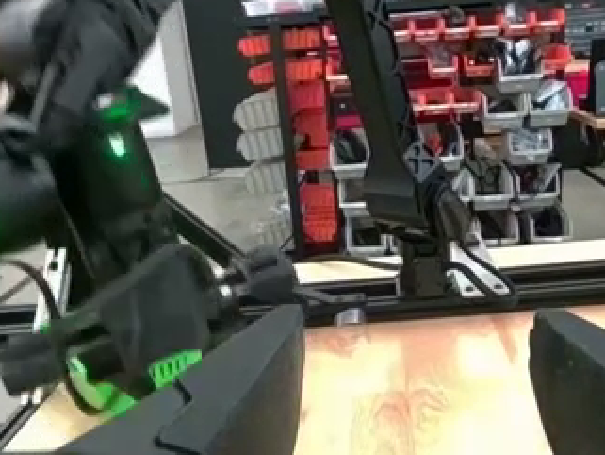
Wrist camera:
Could you estimate how far the spot at x=598, y=78 is from the camera? (in feet)

I'd estimate 6.4 ft.

How far away from the viewer does the spot at x=289, y=85 sit? (in feet)

I'd say 8.6 ft.

For this photo, is the spot at x=496, y=197 or the spot at x=449, y=429 closer to the camera?

The closer one is the spot at x=449, y=429.

